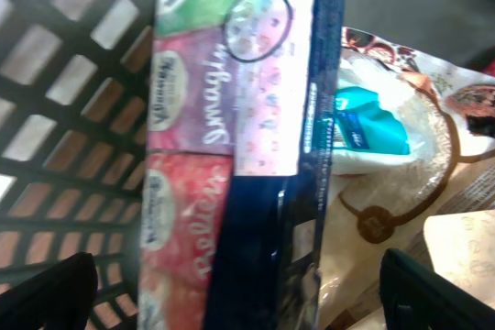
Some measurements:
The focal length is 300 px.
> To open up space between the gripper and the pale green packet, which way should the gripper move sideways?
right
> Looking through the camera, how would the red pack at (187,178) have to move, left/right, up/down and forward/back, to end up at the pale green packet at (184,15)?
left by 2 millimetres, then up by 68 millimetres, then forward by 4 millimetres
